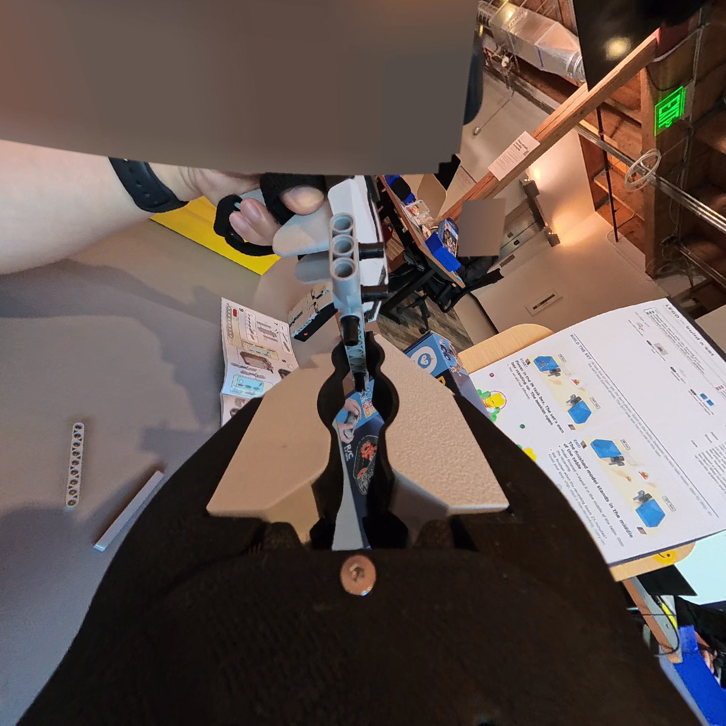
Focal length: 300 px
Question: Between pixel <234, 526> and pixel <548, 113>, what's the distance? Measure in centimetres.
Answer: 707.5 cm

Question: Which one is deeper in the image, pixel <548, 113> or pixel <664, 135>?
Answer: pixel <548, 113>

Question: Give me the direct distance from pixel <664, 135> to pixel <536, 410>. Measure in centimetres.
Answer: 473.1 cm

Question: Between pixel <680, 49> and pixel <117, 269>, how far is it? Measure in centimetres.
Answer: 446.9 cm

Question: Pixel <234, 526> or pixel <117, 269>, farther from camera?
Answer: pixel <117, 269>

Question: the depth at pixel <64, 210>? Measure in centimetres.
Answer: 22.7 cm

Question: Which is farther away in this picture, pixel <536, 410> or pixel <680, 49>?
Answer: pixel <680, 49>

